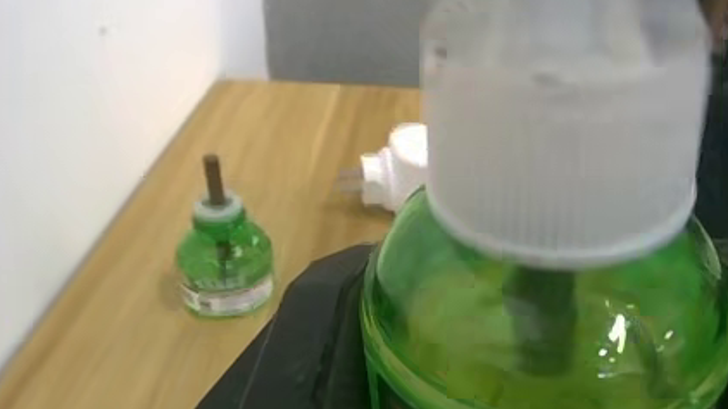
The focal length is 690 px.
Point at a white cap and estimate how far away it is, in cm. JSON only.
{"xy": [575, 166], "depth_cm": 5.8}
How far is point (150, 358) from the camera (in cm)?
30.9
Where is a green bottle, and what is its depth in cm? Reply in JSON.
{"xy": [223, 257], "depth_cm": 33.1}
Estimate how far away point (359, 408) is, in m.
0.072
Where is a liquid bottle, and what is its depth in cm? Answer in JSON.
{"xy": [521, 282], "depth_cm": 6.3}
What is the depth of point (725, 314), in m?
0.072
